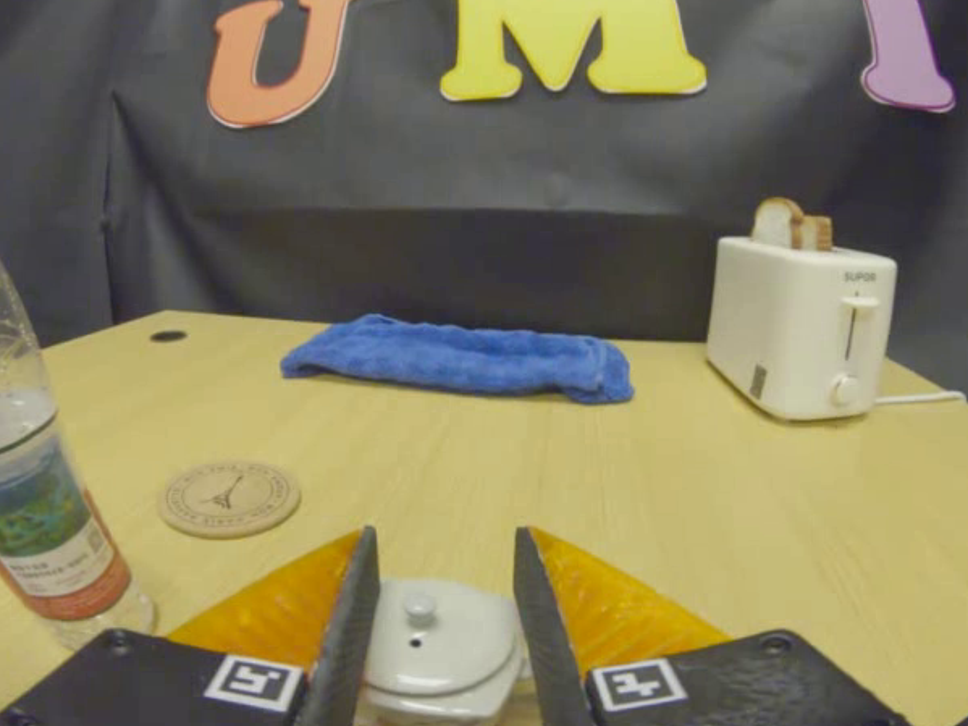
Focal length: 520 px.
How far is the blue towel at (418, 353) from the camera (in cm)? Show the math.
Real span ≈ 36.4 cm
Edge pixels: (304, 343), (628, 372)
Span in the image = √((628 - 304)² + (372 - 343)²) = 325 px
Distance from the camera = focal length · real span / span in the image = 520 · 36.4 / 325 = 58.2 cm
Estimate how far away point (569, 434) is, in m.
0.404
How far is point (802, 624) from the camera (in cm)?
15.5
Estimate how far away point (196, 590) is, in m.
0.194
